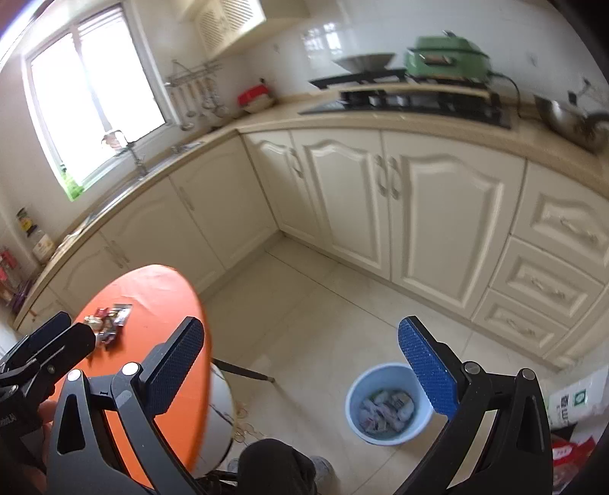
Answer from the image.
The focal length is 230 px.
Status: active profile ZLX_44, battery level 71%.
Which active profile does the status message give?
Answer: The active profile is ZLX_44.
How far is the stove near <411, 99> from where the picture was taken? (Unit: cm) Use a full sentence.
Answer: From the viewpoint of this photo, the stove near <411, 99> is 49.9 cm away.
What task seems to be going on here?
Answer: Someone seems to be moving small wrapped items between the table and a tub on the floor.
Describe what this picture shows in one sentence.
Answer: A kitchen with cream cabinets and a long countertop is seen from above, with an orange table on the left, a light blue tub on the tiled floor, and dark gripper jaws with blue pads in the foreground.
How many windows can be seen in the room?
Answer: There is one window.
Find the distance between the stove near <411, 99> and the spot at <250, 239>. (Unit: cm) Use a full sentence.
Answer: The actual distance between the stove near <411, 99> and the spot at <250, 239> is close to 103.7 cm.
